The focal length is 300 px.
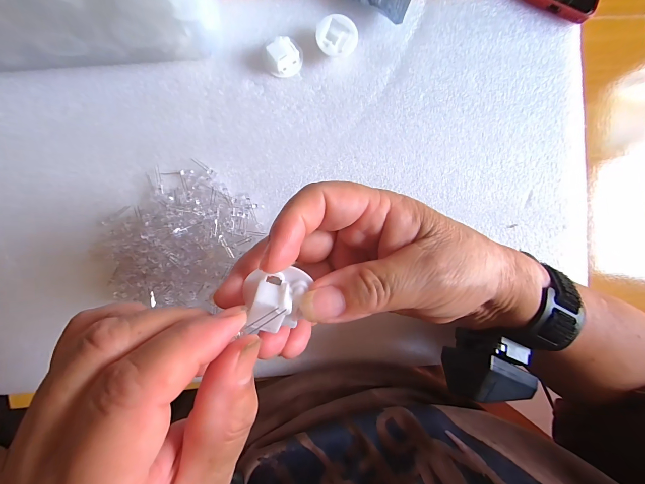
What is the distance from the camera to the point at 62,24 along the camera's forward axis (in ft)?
0.65

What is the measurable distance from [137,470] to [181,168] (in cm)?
21.8

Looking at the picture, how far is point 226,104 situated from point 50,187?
0.16 metres

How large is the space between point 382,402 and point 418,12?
1.058 ft

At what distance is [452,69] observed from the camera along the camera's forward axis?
0.26 meters

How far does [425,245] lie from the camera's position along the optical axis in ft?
0.46

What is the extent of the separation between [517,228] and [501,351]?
0.406 ft

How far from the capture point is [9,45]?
22.0 centimetres

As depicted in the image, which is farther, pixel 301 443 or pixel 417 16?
pixel 417 16

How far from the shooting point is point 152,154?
25.0 cm

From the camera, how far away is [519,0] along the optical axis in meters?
0.26

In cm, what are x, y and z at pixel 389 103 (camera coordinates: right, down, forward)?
(5.8, -11.9, 25.8)

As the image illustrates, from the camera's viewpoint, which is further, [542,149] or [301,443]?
[542,149]

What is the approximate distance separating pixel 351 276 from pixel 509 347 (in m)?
0.14

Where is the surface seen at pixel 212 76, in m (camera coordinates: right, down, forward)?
(-0.092, -0.138, 0.251)

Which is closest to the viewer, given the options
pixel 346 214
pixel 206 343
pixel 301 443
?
pixel 206 343

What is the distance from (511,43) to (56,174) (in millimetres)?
404

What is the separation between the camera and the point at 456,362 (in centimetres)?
19.7

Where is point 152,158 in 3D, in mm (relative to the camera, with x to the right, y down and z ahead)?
(-141, -70, 249)

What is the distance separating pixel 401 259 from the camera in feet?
0.44

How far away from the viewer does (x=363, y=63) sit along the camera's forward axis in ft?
0.85

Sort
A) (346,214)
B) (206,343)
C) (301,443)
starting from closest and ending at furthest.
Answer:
1. (206,343)
2. (346,214)
3. (301,443)

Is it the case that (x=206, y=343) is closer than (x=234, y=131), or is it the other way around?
(x=206, y=343)
